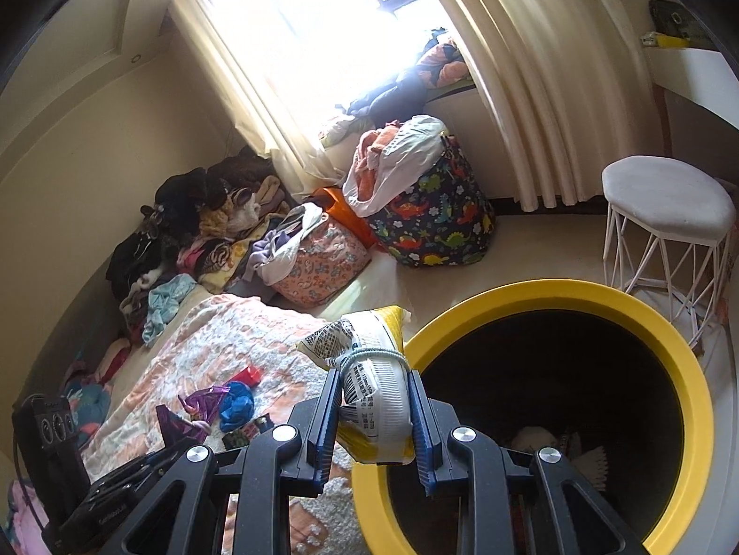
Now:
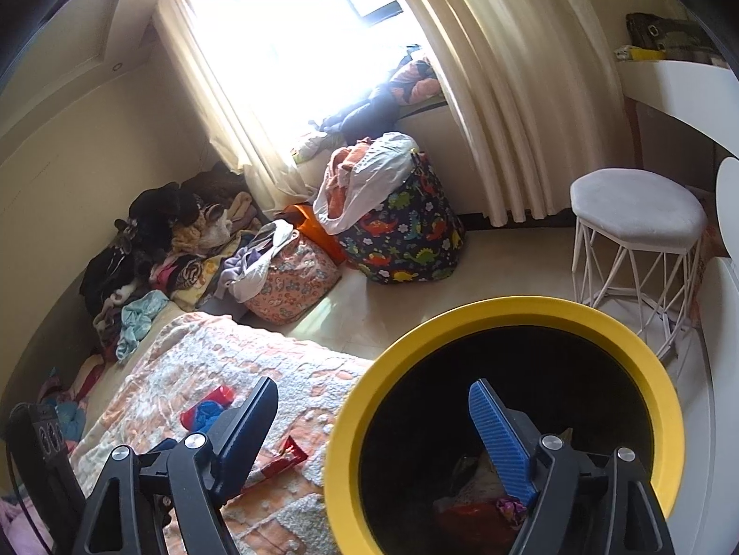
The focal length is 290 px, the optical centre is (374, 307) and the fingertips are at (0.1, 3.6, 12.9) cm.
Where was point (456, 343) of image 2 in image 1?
[489, 327]
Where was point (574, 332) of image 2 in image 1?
[607, 317]
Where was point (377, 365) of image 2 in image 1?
[408, 348]
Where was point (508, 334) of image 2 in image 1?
[542, 318]
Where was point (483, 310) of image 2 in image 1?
[516, 293]
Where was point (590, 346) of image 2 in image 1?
[622, 332]
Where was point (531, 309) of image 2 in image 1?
[564, 293]
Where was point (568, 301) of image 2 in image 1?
[602, 286]
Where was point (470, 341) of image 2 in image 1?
[503, 325]
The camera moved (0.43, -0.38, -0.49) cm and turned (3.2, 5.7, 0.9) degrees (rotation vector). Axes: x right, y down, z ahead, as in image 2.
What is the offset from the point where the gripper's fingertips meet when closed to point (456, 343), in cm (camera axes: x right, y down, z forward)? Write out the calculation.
In image 1: (489, 327)
Lens distortion: small
With the camera's turn undone = (489, 327) rotated by (-3.2, -5.7, -0.9) degrees = (458, 341)
Parallax in x = 458 − 456 = 2 px, too small to triangulate
Depth by eye ≈ 25.9 cm
Right of the camera ≈ 7.6 cm
Down from the camera ≈ 3.3 cm
Offset = (right, down, depth) − fingertips = (7.6, 3.3, 25.9) − (0.1, 3.6, 12.9) = (7.5, -0.3, 13.0) cm
If I closed now, would that point be between the fingertips? no
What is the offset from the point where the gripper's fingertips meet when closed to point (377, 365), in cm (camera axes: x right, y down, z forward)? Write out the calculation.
In image 1: (408, 348)
Lens distortion: small
With the camera's turn undone = (408, 348) rotated by (-3.2, -5.7, -0.9) degrees = (380, 364)
Parallax in x = 380 − 377 = 3 px, too small to triangulate
Depth by eye ≈ 25.0 cm
Right of the camera = (x − centre x) × depth ÷ focal length = (377 − 374) × 25.0 ÷ 290 = 0.3 cm
Down from the camera = (y − centre y) × depth ÷ focal length = (365 − 307) × 25.0 ÷ 290 = 5.0 cm
Offset = (right, down, depth) − fingertips = (0.3, 5.0, 25.0) − (0.1, 3.6, 12.9) = (0.2, 1.4, 12.1) cm
If I closed now, would that point be between the fingertips? no
